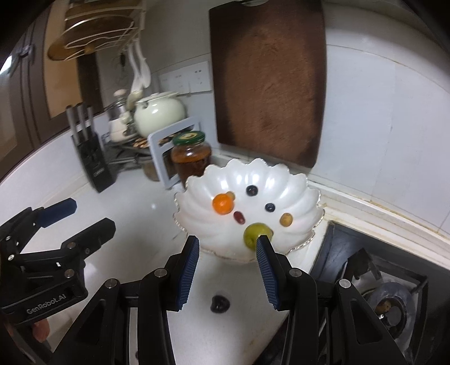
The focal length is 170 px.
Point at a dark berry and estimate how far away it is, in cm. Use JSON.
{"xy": [252, 190], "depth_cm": 40.3}
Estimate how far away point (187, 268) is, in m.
0.086
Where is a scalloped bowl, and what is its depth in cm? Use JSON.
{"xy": [219, 233], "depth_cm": 33.3}
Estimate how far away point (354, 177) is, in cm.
30.6
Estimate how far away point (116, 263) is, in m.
0.286
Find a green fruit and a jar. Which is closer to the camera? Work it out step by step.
Green fruit: at (256, 230), depth ≈ 27.5 cm
Jar: at (189, 154), depth ≈ 39.0 cm
Depths: 27.5 < 39.0
Answer: green fruit
